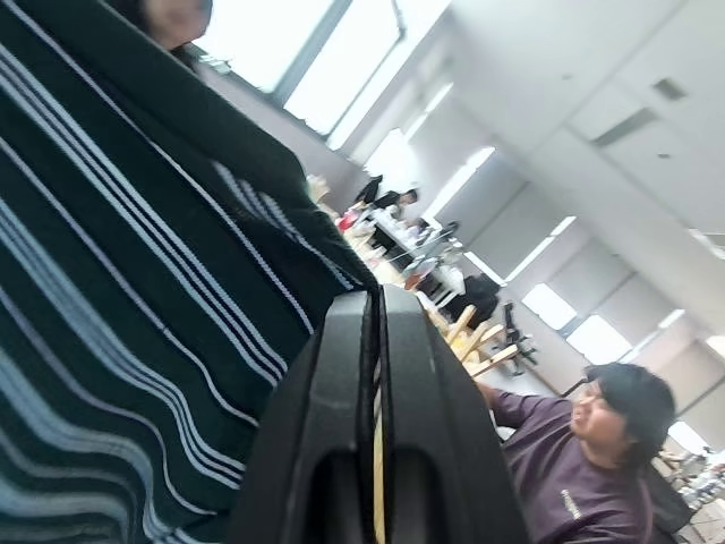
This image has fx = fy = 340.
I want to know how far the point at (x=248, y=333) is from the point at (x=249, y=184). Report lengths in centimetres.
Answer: About 5.2 centimetres.
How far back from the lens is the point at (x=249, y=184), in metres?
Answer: Approximately 0.107 metres.
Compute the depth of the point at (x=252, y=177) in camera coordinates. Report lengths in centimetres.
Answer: It's about 10.7 centimetres away.
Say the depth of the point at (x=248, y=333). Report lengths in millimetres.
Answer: It's roughly 123 millimetres from the lens.
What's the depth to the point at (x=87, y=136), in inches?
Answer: It's roughly 4.4 inches from the lens.
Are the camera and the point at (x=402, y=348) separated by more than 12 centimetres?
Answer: Nope.
